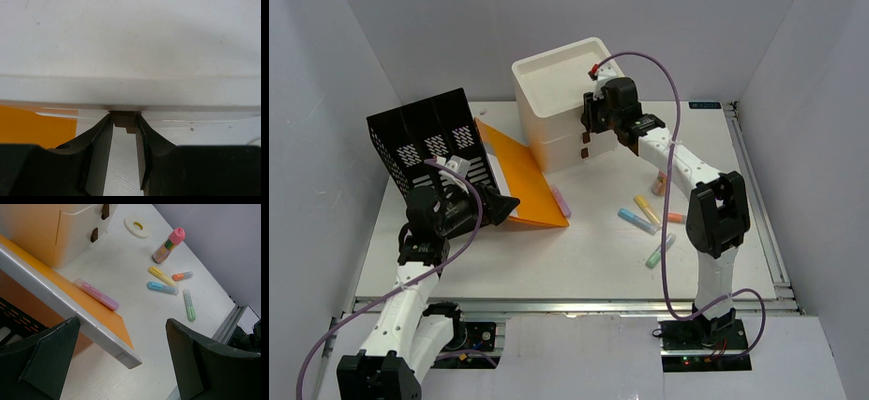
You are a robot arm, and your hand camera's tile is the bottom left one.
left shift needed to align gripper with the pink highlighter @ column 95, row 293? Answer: Yes.
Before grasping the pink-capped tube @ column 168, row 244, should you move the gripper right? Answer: Yes.
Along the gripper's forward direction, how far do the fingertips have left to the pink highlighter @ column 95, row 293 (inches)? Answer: Roughly 7.0 in ahead of the tips.
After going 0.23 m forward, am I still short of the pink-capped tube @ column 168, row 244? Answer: Yes.
